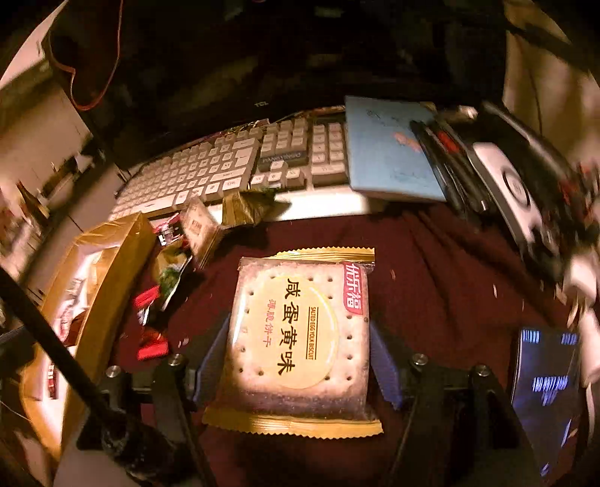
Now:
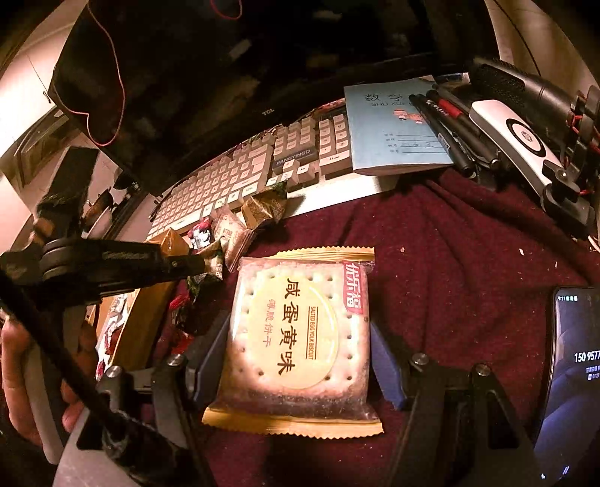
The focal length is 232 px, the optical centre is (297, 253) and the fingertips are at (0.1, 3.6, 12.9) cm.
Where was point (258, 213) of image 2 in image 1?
[240, 212]
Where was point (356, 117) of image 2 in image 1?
[357, 133]
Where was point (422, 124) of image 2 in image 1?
[420, 154]
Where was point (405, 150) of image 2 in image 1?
[401, 177]
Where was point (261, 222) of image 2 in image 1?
[241, 223]
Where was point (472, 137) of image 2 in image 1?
[467, 177]
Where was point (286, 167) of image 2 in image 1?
[274, 167]
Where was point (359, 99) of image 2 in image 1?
[361, 114]
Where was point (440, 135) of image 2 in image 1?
[437, 169]
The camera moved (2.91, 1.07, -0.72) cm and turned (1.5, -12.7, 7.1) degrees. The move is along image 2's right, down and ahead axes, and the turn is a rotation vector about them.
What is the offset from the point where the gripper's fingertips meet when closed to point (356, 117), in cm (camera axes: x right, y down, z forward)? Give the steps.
Same point in image 1: (357, 133)
Lens distortion: too large to triangulate
Depth by eye: about 19.6 cm
Right of the camera: about 5.9 cm
Down from the camera: about -13.5 cm
Offset = (right, down, depth) - fingertips = (5.9, -13.5, 19.6) - (0.1, 3.6, 12.9) = (5.8, -17.1, 6.7) cm
Between the fingers? no
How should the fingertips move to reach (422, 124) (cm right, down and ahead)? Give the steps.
Same point in image 1: (420, 154)
Lens distortion: too large to triangulate
Depth by eye: about 16.8 cm
Right of the camera: about 11.7 cm
Down from the camera: about -12.0 cm
Offset = (right, down, depth) - fingertips = (11.7, -12.0, 16.8) - (0.1, 3.6, 12.9) = (11.6, -15.6, 3.9) cm
Between the fingers? no
